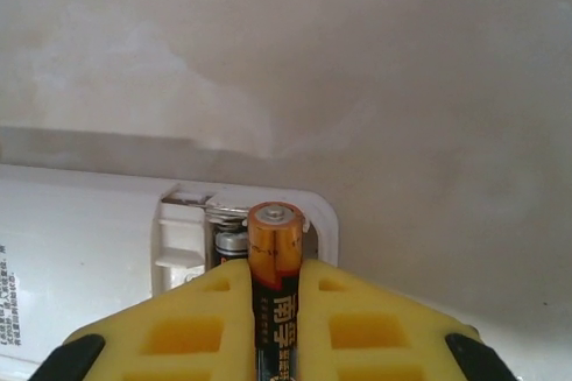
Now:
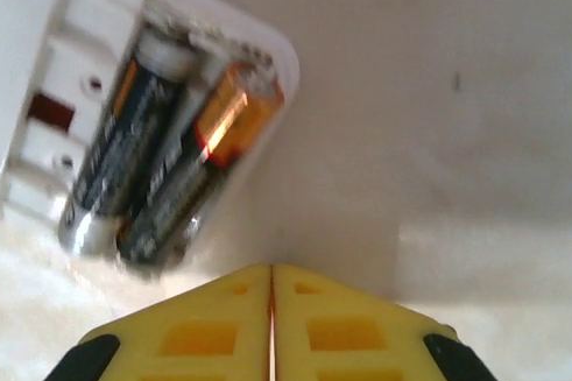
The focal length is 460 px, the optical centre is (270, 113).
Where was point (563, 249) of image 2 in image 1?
out of view
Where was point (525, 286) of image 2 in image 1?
out of view
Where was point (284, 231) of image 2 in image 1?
out of view
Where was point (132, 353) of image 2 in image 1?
on the gripper
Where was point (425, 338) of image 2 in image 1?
on the gripper
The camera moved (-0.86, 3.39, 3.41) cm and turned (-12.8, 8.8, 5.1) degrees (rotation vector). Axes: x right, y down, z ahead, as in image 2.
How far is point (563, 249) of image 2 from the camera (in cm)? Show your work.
In image 1: out of view, so can't triangulate
Depth by eye ≈ 8.5 cm
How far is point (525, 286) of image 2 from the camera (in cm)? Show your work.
In image 1: out of view, so can't triangulate
Depth by eye ≈ 8.8 cm
